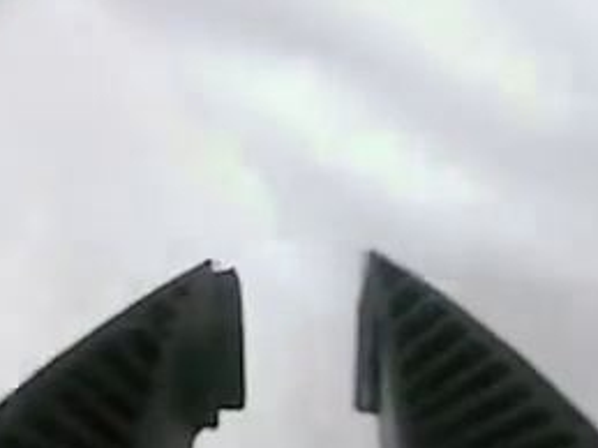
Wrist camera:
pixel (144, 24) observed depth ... 17.7 cm
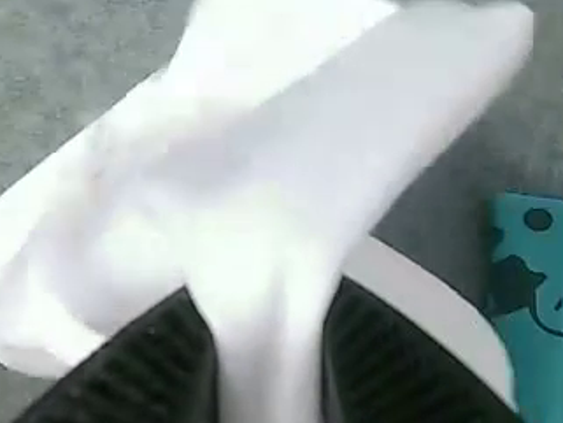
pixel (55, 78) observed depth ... 32.5 cm
